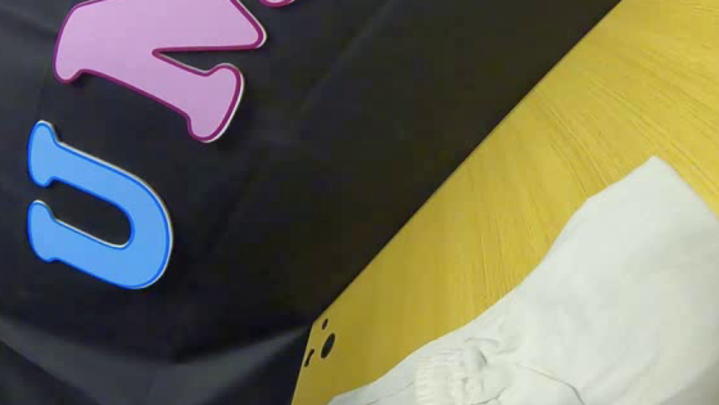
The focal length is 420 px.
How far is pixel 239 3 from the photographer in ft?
1.36

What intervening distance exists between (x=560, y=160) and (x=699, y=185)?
0.18 meters

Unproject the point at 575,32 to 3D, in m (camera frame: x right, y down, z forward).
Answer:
(0.276, -0.264, 0.447)

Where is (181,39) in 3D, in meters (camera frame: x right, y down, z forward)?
(-0.222, -0.232, 0.440)

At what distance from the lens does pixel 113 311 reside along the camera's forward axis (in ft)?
2.51

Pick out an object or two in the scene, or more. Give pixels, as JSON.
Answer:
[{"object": "gathered elastic waist", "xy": [448, 400]}]

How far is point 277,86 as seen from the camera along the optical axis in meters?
0.49

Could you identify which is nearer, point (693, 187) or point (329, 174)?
point (693, 187)

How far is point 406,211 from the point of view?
63.5 centimetres

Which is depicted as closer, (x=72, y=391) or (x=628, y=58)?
(x=628, y=58)

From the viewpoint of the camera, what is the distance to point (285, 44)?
45.4 cm

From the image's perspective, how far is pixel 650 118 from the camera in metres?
0.28

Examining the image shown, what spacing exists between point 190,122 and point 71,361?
0.82 meters

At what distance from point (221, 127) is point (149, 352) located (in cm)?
67.0

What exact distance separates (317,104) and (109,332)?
0.76 m

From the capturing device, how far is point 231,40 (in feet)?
1.46

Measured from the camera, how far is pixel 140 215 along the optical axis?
2.021 feet

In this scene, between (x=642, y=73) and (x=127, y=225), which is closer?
(x=642, y=73)
